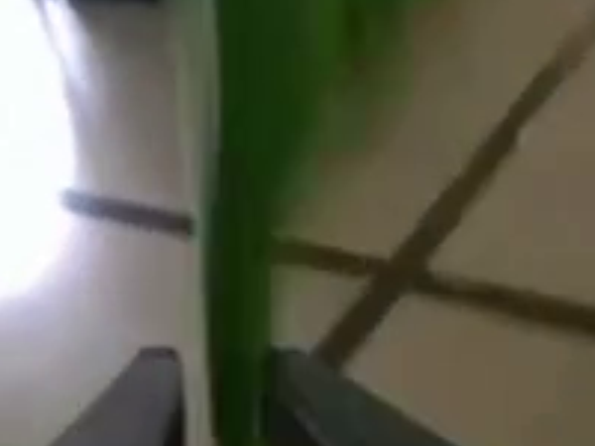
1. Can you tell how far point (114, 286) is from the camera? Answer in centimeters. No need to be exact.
189 centimeters or so.
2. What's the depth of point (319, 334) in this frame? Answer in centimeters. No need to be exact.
Roughly 171 centimeters.
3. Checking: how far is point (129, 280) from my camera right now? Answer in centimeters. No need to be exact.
Around 190 centimeters.
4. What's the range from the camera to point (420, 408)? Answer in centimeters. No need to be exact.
Point (420, 408) sits about 153 centimeters away.
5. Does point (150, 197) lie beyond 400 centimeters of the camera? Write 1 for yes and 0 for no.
0
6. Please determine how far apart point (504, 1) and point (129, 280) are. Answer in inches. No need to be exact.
That's roughly 51 inches.
